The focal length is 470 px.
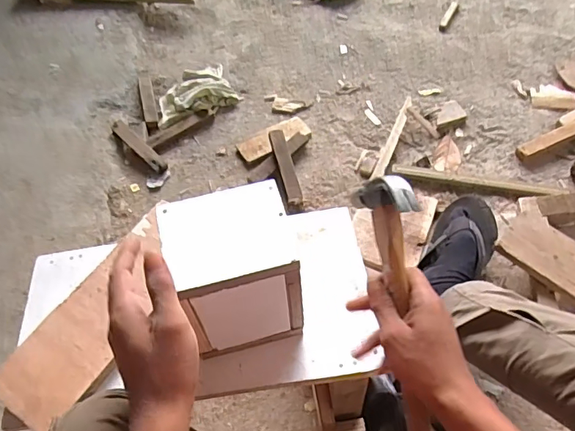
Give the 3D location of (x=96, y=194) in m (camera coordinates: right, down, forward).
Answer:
(-0.403, -0.044, 0.988)

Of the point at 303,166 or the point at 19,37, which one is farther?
the point at 19,37

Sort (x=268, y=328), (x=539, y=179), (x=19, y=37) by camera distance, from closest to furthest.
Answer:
(x=268, y=328), (x=539, y=179), (x=19, y=37)

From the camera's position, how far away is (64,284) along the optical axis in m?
0.606

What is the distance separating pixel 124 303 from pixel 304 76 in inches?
37.59

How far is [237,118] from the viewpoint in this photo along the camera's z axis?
113.1 cm

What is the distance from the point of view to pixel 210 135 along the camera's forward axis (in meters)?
1.103

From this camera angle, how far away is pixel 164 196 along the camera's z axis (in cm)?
101.4

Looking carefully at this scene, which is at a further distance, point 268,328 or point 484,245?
point 484,245

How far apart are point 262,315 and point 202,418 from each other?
0.322 m

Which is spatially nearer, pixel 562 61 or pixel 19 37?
pixel 562 61

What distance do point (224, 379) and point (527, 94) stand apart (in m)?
0.996

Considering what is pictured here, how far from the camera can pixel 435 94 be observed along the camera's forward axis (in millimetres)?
1140

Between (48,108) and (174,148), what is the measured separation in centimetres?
35.4

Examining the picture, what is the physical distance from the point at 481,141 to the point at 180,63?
2.637 ft

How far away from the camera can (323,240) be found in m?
0.614

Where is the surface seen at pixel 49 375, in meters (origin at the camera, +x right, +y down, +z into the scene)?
(-0.261, 0.176, 0.515)

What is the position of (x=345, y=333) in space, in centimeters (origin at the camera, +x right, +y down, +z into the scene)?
(6.7, 13.4, 53.6)

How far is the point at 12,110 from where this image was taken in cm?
115.8

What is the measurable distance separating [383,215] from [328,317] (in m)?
0.164

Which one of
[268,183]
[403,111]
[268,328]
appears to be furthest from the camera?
[403,111]

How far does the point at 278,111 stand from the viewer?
1139mm

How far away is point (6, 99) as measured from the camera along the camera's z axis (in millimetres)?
1187
